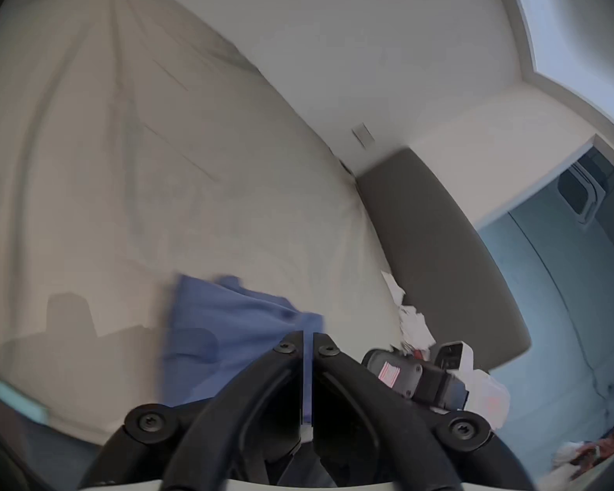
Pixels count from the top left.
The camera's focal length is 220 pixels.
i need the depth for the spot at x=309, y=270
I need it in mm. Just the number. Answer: 481
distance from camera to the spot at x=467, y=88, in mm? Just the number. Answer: 1074
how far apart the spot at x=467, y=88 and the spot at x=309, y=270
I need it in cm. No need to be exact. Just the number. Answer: 179
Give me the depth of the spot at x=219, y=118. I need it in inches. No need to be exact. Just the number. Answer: 18
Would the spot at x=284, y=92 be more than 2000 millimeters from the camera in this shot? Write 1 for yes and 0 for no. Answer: 0
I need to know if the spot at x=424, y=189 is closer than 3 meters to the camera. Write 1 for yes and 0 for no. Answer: 1
